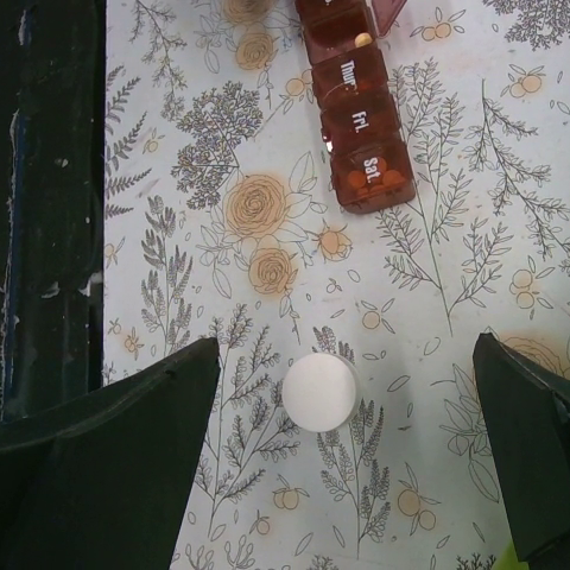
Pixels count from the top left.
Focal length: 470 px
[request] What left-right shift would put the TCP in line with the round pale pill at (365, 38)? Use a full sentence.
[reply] Compared with the fingertips, the round pale pill at (365, 38) sits off to the side by 0.8 cm to the right.
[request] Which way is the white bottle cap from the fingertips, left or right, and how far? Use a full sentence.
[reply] The left/right displacement of the white bottle cap relative to the tool tip is 1.4 cm to the left.
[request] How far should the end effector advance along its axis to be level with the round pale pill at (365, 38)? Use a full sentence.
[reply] The remaining forward travel before the fingers are even with the round pale pill at (365, 38) is 18.5 cm.
